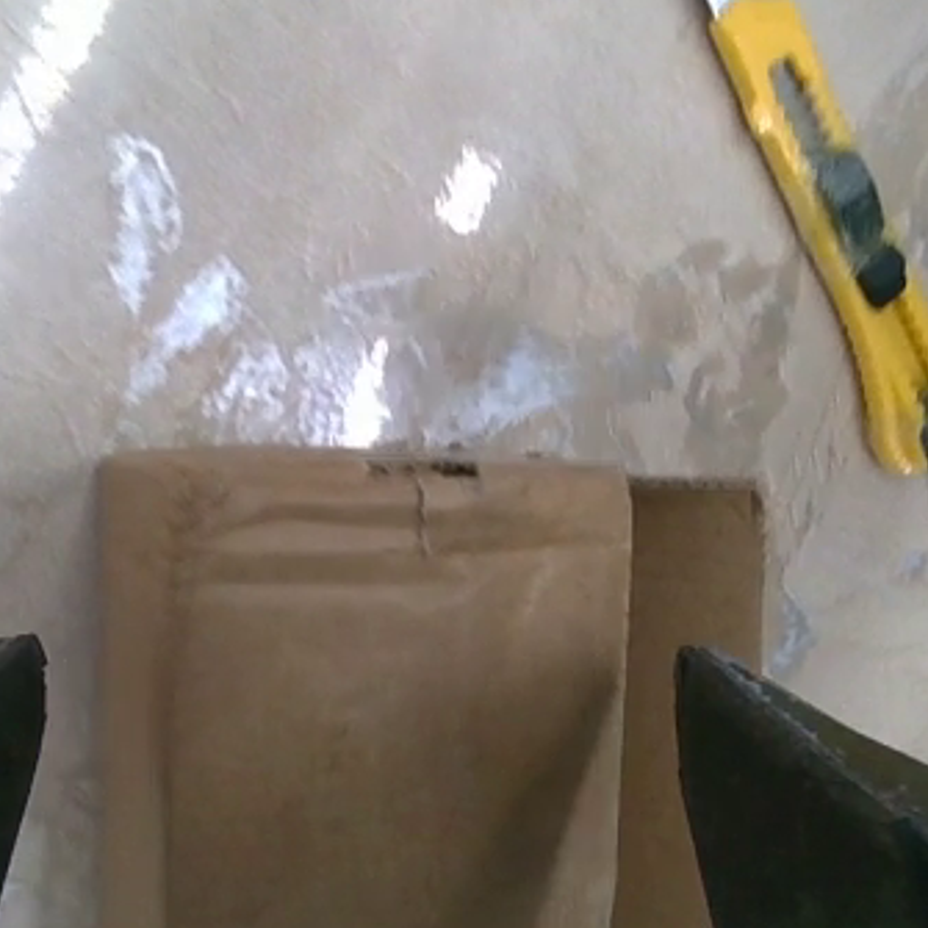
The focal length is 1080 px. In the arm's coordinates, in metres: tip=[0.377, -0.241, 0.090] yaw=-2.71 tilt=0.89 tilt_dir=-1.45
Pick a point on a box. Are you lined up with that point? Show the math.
Box: pixel (391, 818)
Spot straight below the gripper: (354, 666)
Gap right in the picture ≈ 0.004 m
Gap up in the picture ≈ -0.020 m
Picture right, in the arm's axes = (cos(yaw), sin(yaw)) = (cos(-2.71), sin(-2.71)) = (-0.908, -0.418)
Picture up, in the arm's axes = (-sin(yaw), cos(yaw)) = (0.418, -0.908)
Move = gap right × picture right + gap up × picture up = 0.004 × (-0.908, -0.418) + (-0.020) × (0.418, -0.908) = (-0.012, 0.016) m
Goal = tip + move = (0.377, -0.241) + (-0.012, 0.016) = (0.365, -0.225) m
Distance to move = √((-0.012)² + 0.016²) = 0.02000 m
Lined up (within 0.02 m)? 0.02000 ≥ 0.02, so no
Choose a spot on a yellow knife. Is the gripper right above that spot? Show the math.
Yellow knife: pixel (909, 380)
Spot straight below the gripper: (354, 666)
Gap right in the picture ≈ 0.176 m
Gap up in the picture ≈ 0.051 m
Picture right, in the arm's axes = (cos(yaw), sin(yaw)) = (cos(-2.71), sin(-2.71)) = (-0.908, -0.418)
Picture up, in the arm's axes = (-sin(yaw), cos(yaw)) = (0.418, -0.908)
Move = gap right × picture right + gap up × picture up = 0.176 × (-0.908, -0.418) + 0.051 × (0.418, -0.908) = (-0.138, -0.120) m
Goal = tip + move = (0.377, -0.241) + (-0.138, -0.120) = (0.239, -0.361) m
Distance to move = √((-0.138)² + (-0.120)²) = 0.183 m
Lined up (within 0.02 m)? 0.183 ≥ 0.02, so no
